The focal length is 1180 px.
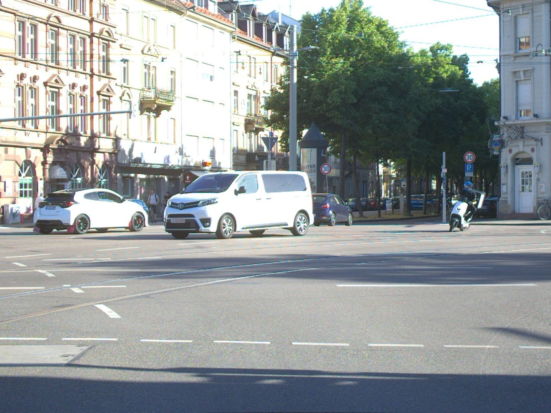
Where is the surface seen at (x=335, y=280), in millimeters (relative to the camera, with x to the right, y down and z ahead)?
(902, 1110, 17818)

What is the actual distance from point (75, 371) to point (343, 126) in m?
62.0

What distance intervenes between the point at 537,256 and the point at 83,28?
2044 inches

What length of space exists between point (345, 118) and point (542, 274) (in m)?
48.9

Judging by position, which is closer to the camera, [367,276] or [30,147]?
[367,276]

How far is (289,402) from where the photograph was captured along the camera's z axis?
821 cm

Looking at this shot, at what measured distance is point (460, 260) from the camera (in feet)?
73.7

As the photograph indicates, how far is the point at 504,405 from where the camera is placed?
810cm

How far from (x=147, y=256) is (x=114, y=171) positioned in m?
52.5

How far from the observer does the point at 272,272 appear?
19002 mm

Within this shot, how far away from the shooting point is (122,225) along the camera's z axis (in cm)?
3804

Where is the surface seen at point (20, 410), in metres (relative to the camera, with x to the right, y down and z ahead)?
(-1.65, 1.32, 7.69)

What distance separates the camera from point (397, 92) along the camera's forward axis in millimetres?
69033

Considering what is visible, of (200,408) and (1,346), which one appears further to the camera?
(1,346)

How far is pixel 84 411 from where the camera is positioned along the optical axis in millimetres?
7762

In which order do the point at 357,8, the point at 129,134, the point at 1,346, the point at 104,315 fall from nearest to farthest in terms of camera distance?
the point at 1,346 < the point at 104,315 < the point at 357,8 < the point at 129,134

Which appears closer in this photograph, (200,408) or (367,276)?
(200,408)

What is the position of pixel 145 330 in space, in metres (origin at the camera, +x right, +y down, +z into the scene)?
(-1.28, 1.22, 11.70)

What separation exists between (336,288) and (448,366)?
6878 mm

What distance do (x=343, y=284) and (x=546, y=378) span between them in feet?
26.2

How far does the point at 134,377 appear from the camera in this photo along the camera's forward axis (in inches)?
354

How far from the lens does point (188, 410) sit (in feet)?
25.9

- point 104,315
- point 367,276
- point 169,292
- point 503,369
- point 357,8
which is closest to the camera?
point 503,369
